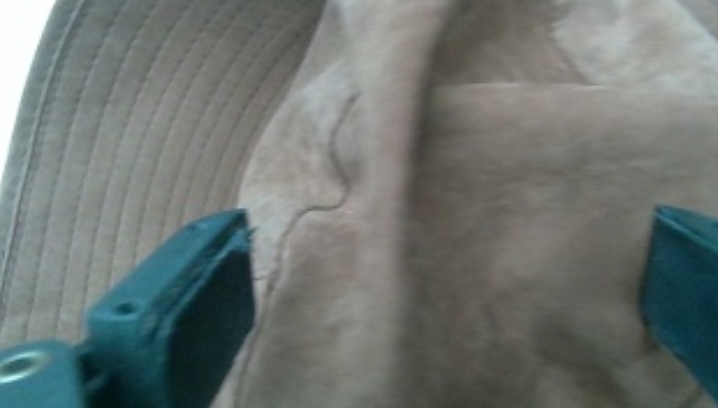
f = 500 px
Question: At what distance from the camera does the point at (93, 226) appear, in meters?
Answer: 0.201 meters

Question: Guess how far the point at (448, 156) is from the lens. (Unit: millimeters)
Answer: 124 millimeters

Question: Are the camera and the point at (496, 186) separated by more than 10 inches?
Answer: no

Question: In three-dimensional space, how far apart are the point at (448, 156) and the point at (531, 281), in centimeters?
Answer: 3.7 centimeters

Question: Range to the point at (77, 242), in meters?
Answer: 0.198 meters

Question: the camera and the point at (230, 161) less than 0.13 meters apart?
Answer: no

